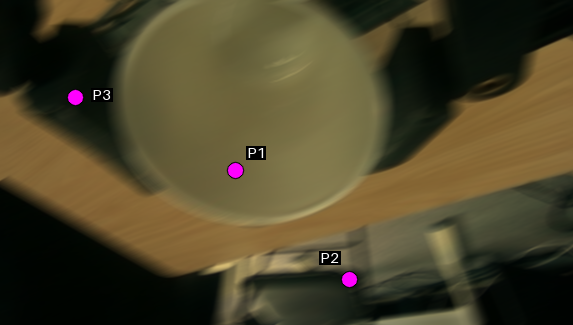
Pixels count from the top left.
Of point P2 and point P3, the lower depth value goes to point P3.
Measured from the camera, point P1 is 10 centimeters away.
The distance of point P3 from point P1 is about 5 centimeters.
